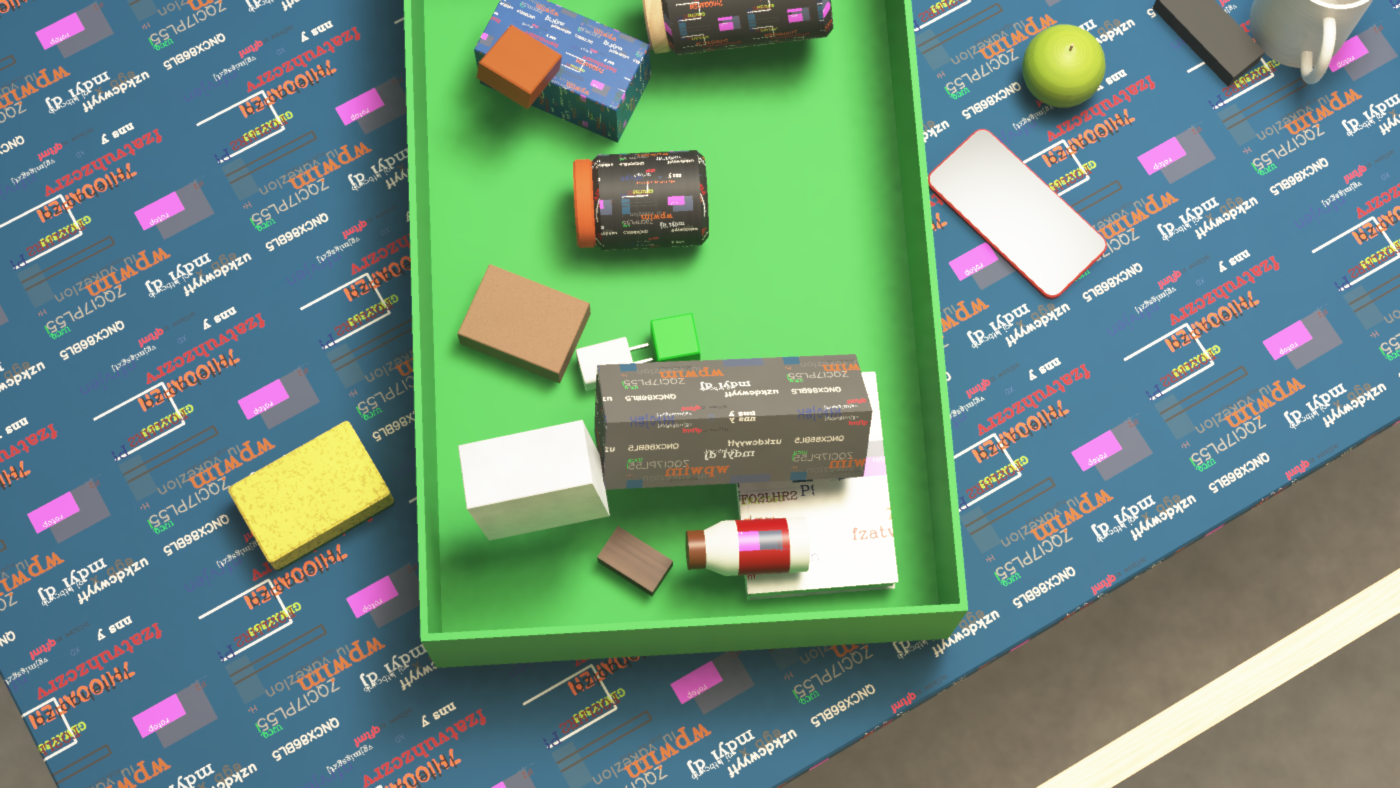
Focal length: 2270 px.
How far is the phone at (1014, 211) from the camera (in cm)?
187.5
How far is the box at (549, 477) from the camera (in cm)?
164.5
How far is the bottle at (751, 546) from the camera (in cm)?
171.6
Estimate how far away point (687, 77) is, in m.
1.905
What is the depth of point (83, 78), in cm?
189.9
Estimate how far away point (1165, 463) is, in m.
1.822
